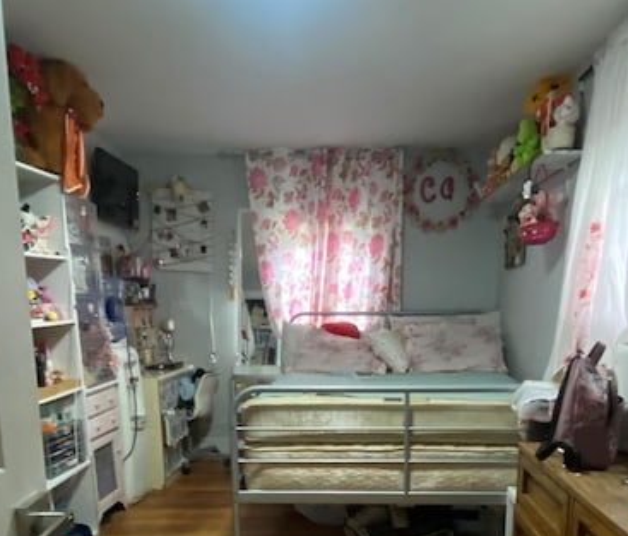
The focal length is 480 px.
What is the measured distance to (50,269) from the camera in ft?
8.20

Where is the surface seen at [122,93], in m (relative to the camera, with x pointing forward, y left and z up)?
(2.70, 1.00, 0.90)

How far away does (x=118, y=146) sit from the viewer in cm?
361

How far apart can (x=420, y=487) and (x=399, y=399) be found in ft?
1.35

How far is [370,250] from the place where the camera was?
358 centimetres

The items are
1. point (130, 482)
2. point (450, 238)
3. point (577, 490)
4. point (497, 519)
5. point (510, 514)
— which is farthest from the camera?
point (450, 238)

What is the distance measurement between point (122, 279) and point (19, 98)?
135cm

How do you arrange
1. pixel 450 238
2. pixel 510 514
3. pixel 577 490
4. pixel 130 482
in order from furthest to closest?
1. pixel 450 238
2. pixel 130 482
3. pixel 510 514
4. pixel 577 490

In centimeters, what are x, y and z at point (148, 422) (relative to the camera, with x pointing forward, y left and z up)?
(313, 108, -103)

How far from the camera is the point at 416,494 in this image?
6.83 feet

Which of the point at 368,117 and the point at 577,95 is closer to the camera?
the point at 577,95

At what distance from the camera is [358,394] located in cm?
236

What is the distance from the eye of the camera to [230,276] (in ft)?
12.4

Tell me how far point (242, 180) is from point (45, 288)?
173cm

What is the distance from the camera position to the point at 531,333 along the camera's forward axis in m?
2.83

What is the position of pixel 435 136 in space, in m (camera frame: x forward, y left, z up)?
(3.29, -0.84, 0.88)

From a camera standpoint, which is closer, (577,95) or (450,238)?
(577,95)

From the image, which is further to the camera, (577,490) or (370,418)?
(370,418)

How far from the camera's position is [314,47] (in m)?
2.13

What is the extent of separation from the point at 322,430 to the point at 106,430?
1350 millimetres

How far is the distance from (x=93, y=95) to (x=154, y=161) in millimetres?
1370

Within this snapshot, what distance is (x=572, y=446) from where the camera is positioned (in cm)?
133

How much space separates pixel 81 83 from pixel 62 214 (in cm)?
63
